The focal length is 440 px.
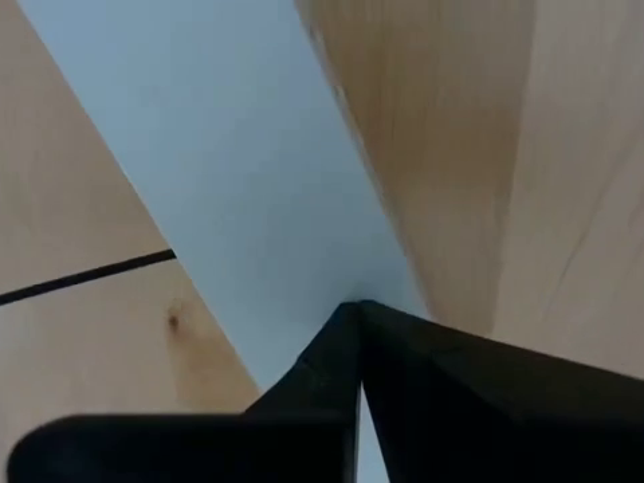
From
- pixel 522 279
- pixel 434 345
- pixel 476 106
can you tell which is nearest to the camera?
pixel 434 345

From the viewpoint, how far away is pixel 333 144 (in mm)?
110

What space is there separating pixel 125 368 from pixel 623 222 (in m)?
0.191

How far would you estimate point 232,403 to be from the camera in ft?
0.595

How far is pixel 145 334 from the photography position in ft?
0.557

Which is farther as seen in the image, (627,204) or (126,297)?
(126,297)

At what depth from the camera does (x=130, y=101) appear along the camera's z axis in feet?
0.333

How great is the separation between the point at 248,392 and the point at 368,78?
0.129m

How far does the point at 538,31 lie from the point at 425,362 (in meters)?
0.103

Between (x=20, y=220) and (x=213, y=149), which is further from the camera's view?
(x=20, y=220)

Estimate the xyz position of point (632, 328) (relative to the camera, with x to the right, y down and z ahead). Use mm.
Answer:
(112, 31, 154)

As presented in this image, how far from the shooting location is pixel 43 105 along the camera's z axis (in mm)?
135

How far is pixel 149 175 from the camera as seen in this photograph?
0.108m

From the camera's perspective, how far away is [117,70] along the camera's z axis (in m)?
0.099

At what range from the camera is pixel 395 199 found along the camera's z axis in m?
0.141

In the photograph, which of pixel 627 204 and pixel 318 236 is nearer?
pixel 318 236

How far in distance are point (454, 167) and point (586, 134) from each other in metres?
0.039

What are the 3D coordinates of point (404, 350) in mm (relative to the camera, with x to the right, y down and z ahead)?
(14, 18, 72)

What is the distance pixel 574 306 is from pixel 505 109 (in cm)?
7.6

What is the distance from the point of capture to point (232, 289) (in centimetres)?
11.8

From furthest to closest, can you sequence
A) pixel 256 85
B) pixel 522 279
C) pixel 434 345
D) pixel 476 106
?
pixel 522 279 > pixel 476 106 > pixel 256 85 > pixel 434 345

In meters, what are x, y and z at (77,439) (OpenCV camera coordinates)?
(-0.019, 0.015, 0.033)
